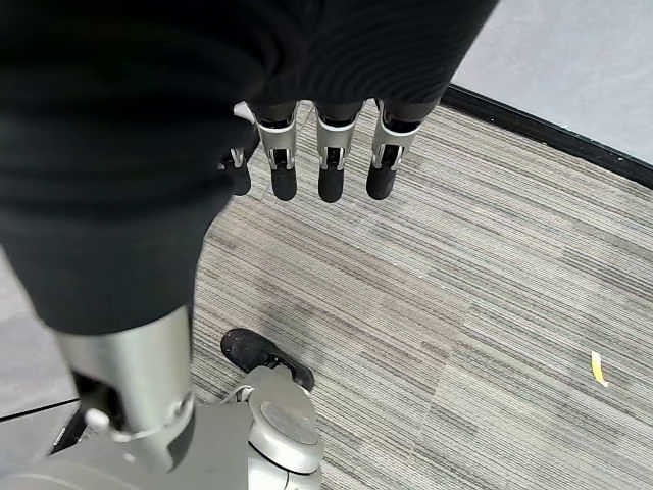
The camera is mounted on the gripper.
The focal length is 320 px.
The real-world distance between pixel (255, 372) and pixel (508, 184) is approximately 611 mm.
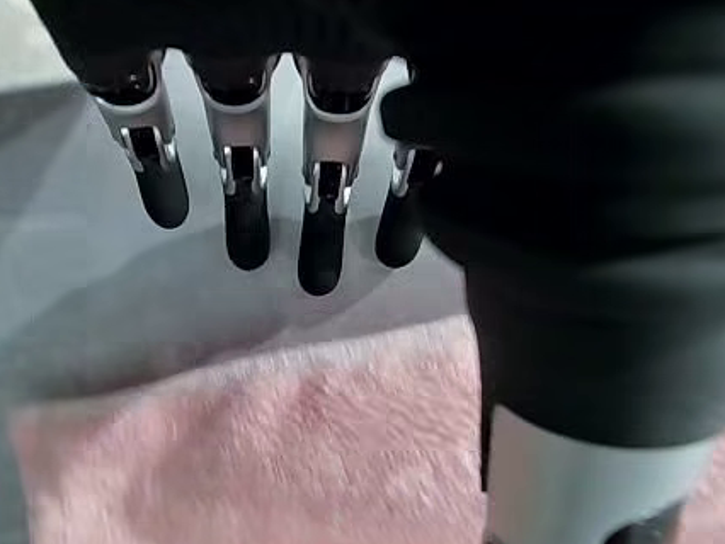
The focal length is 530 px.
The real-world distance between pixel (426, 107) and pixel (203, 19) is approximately 33 mm.
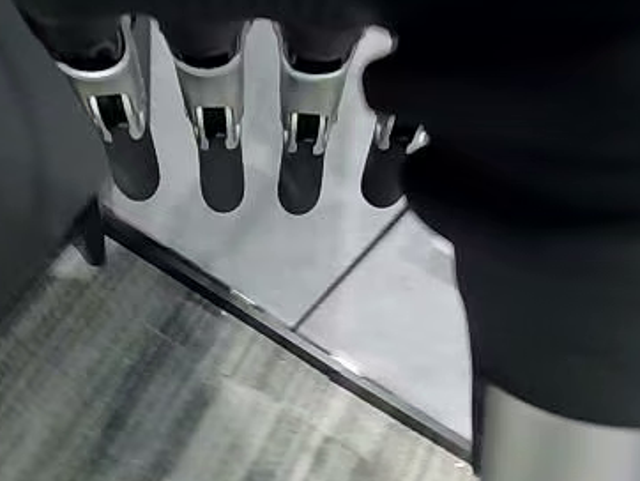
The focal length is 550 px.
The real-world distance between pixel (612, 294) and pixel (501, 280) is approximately 12 mm.
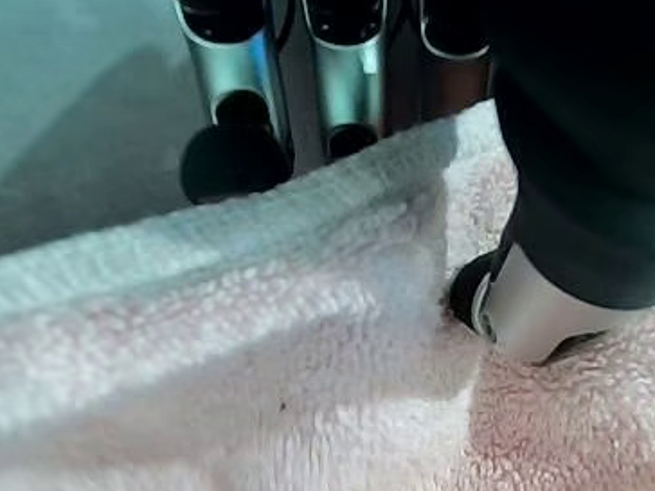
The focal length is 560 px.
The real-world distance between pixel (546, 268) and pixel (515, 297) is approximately 7 mm.
